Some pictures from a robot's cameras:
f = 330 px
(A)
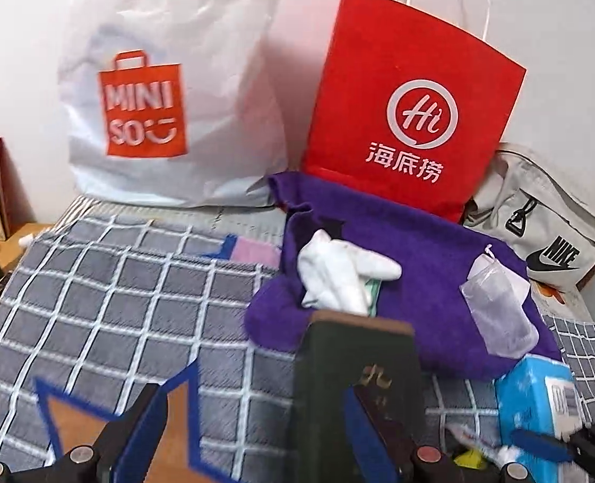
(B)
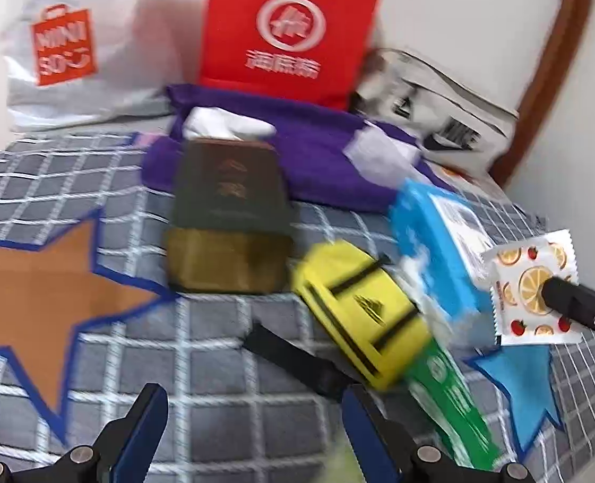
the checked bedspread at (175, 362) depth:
18 centimeters.
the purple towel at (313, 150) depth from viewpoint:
42 centimeters.
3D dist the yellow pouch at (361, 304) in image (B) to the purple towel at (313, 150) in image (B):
25 centimeters.
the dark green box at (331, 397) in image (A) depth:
16 centimeters.
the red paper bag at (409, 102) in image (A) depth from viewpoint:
32 centimeters.
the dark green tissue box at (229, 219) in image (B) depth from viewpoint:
19 centimeters.
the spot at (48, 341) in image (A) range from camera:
19 centimeters.
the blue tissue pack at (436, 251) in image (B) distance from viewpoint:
26 centimeters.
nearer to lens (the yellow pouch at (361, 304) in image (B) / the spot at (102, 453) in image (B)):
The spot at (102, 453) in image (B).
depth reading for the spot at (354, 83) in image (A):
32 centimeters.
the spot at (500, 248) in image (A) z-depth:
40 centimeters.
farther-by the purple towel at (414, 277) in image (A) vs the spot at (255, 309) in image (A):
12 centimeters.
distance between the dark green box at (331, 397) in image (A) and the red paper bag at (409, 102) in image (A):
31 centimeters.
